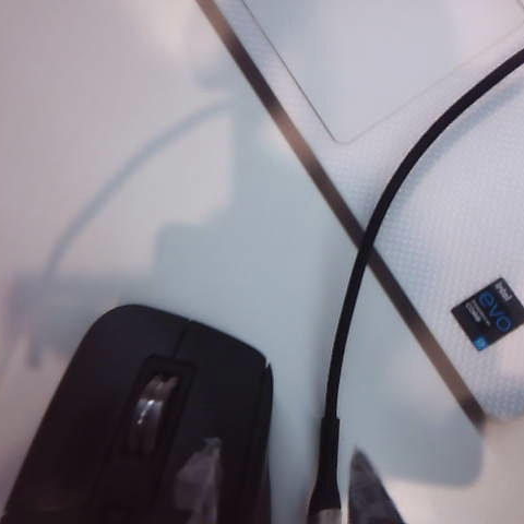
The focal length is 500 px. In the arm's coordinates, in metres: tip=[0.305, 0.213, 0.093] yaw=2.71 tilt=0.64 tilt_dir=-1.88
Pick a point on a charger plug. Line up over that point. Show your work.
Charger plug: pixel (325, 496)
Where the gripper would land: (315, 401)
Error right in the image ≈ 0.005 m
Error up in the image ≈ -0.024 m
Image right, in the arm's axes = (cos(yaw), sin(yaw)) = (cos(2.71), sin(2.71)) = (-0.908, 0.418)
Image up, in the arm's axes = (-sin(yaw), cos(yaw)) = (-0.418, -0.908)
Move = error right × image right + error up × image up = 0.005 × (-0.908, 0.418) + (-0.024) × (-0.418, -0.908) = (0.005, 0.024) m
Target = tip + move = (0.305, 0.213) + (0.005, 0.024) = (0.310, 0.237) m
Length of the move = √(0.005² + 0.024²) = 0.025 m
Lined up to begin with (within 0.02 m)? 0.025 ≥ 0.02, so no
